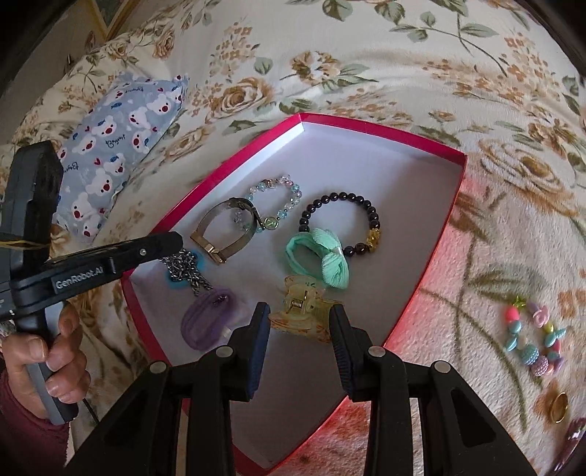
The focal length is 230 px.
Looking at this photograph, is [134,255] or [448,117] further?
[448,117]

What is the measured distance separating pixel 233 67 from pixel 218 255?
1.572 ft

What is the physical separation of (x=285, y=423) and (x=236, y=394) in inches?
2.46

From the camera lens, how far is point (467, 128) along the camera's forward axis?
191 millimetres

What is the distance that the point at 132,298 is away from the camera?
160mm

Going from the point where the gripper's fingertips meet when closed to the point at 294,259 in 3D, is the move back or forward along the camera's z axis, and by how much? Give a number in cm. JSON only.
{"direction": "forward", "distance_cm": 2.8}

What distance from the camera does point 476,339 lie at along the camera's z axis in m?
0.097

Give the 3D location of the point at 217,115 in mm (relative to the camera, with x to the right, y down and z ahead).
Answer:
(-188, -317, 433)

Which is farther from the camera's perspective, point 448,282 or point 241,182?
point 241,182

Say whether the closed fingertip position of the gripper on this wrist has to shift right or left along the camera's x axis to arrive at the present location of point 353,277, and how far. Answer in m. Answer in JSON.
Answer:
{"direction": "right", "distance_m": 0.036}

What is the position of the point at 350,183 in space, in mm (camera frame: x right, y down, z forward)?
(48, -61, 195)

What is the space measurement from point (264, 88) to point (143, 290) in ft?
1.422

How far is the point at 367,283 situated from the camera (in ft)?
0.459

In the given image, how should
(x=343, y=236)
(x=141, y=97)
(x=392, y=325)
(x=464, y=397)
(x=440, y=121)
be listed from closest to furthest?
(x=464, y=397)
(x=392, y=325)
(x=343, y=236)
(x=440, y=121)
(x=141, y=97)

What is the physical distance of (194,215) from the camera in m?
0.218

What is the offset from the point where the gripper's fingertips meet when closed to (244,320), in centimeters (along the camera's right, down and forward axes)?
(-3.7, 1.1, 1.7)

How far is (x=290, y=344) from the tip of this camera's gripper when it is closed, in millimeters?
21

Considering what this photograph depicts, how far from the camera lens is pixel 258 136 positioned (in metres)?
0.316

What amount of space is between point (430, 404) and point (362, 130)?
250 mm

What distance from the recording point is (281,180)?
8.57 inches

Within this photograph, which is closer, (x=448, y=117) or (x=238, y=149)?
(x=448, y=117)

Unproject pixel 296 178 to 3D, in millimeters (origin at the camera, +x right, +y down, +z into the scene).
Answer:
(-1, -73, 219)

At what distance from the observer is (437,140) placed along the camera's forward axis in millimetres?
195

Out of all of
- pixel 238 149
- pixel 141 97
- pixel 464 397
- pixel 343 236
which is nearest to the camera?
pixel 464 397

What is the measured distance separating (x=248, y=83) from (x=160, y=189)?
295mm

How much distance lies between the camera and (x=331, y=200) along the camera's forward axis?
19.0 centimetres
